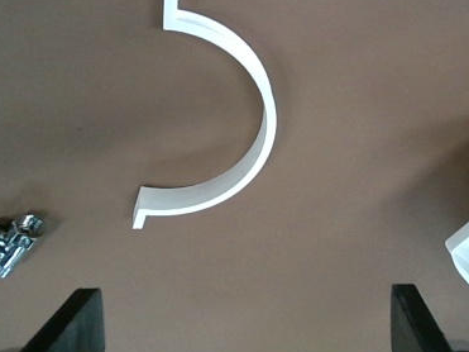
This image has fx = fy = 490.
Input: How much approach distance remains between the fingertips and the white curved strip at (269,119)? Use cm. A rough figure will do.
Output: 20 centimeters
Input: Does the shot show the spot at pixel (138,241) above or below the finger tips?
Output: above
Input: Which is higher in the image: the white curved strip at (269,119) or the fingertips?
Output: the white curved strip at (269,119)
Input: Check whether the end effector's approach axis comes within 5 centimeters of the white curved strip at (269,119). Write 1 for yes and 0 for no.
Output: 1
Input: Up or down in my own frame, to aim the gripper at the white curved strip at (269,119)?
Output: up
